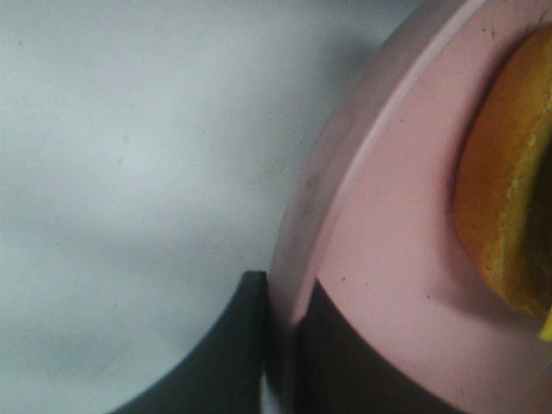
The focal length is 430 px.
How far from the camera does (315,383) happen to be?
0.229 feet

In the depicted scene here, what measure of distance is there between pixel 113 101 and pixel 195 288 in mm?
104

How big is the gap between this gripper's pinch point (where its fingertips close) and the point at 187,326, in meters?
0.130

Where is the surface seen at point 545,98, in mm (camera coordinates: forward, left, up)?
(114, -71, 24)

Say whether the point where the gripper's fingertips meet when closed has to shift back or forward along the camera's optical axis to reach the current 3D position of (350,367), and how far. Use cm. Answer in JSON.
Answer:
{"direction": "back", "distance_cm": 4.9}

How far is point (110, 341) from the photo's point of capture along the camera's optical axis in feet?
0.700

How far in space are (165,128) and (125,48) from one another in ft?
0.121

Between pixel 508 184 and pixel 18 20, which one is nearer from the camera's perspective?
pixel 508 184

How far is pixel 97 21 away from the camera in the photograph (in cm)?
17.0

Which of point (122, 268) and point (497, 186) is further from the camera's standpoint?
point (122, 268)

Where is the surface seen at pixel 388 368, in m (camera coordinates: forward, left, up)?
(0.073, -0.019, -0.030)

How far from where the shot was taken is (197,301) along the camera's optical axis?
23.2 centimetres

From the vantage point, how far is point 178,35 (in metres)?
0.186

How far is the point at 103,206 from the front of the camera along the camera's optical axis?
192 millimetres

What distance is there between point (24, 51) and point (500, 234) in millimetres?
173

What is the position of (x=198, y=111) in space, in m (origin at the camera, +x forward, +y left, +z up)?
(0.200, 0.036, 0.037)

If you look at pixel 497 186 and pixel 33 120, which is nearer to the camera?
pixel 497 186

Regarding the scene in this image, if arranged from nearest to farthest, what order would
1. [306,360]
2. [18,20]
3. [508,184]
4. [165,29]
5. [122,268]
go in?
[306,360] < [508,184] < [18,20] < [165,29] < [122,268]

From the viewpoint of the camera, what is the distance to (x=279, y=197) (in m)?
0.238

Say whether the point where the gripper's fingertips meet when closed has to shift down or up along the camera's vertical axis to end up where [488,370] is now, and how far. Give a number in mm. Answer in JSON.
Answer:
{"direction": "down", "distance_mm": 32}

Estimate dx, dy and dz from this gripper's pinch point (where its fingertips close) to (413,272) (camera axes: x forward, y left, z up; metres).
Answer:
(0.010, -0.041, 0.007)

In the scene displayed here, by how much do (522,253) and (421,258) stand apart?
1.11 inches

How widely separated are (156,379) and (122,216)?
0.097 meters

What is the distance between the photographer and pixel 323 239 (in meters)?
0.080

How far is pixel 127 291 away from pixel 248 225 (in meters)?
0.069

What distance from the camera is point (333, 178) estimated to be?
0.081 metres

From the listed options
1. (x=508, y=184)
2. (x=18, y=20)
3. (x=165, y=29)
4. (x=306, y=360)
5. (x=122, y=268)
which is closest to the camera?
(x=306, y=360)
